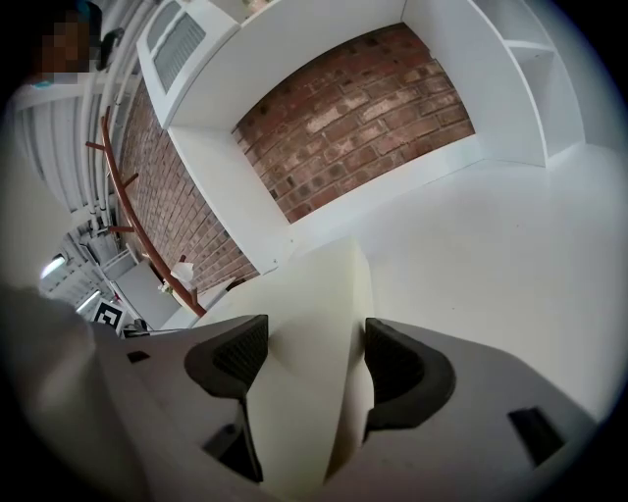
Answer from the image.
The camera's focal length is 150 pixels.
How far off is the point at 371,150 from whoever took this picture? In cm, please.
42.6 cm.
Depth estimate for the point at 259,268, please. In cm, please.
36.3 cm.
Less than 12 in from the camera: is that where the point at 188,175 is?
No.
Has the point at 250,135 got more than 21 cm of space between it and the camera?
Yes.
